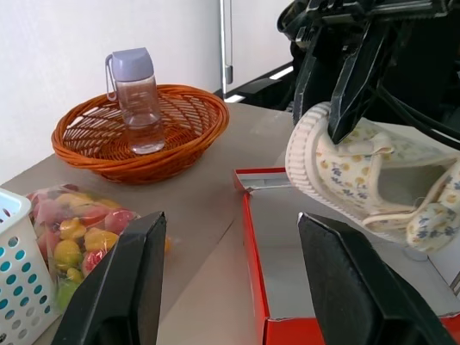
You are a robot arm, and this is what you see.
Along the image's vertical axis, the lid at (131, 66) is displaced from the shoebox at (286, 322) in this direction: up.
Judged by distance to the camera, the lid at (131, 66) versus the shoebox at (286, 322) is farther.
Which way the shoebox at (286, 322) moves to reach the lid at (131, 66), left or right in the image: left.
